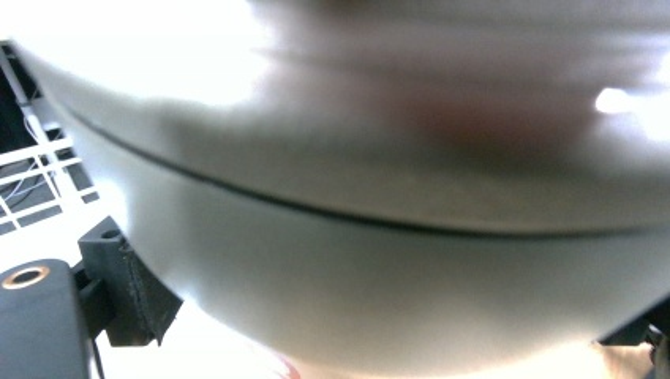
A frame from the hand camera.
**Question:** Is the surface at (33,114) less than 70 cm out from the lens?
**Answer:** No.

